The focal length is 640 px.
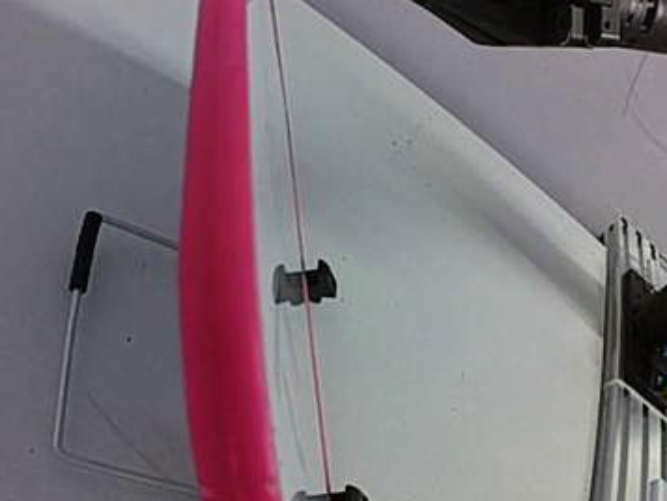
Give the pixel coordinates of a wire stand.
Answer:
(70, 350)

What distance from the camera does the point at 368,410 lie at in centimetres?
40.4

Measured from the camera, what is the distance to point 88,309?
0.342m

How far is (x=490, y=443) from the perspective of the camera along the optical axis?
0.443m

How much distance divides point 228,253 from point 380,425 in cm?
37.3

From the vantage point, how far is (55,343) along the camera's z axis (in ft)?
1.042

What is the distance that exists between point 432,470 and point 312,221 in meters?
0.210

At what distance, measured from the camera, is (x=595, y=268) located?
0.722 m

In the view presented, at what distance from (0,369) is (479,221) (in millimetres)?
478

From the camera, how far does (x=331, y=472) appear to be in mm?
360

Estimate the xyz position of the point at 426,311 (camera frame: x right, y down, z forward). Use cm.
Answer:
(7.4, 4.8, 50.2)

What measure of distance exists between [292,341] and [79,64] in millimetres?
281

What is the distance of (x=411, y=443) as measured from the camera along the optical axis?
40.6 cm

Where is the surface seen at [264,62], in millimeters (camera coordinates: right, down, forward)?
(-69, -189, 618)

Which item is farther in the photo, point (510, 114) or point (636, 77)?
point (510, 114)

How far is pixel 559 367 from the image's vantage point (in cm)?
55.2

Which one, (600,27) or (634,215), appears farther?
(634,215)

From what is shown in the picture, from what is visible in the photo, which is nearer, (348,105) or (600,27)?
(600,27)
